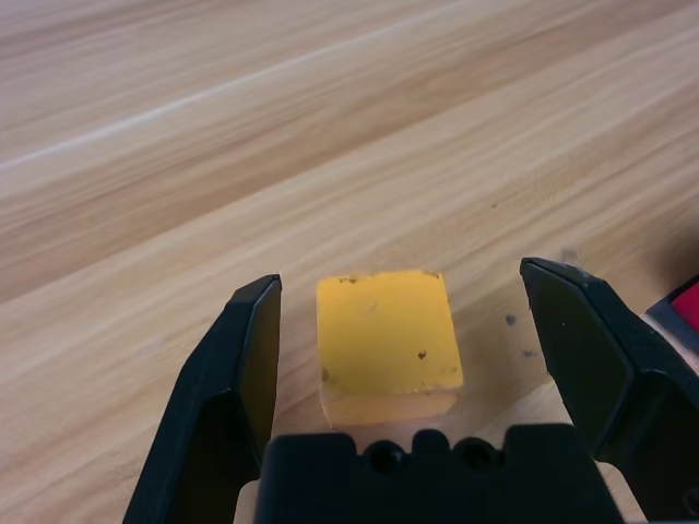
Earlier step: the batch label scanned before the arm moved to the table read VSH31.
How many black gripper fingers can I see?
Two fingers.
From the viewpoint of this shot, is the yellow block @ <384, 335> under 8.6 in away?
Yes
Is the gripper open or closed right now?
It is open.
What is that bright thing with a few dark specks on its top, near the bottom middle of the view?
It is a yellow block.
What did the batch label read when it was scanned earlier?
The batch label read VSH31.
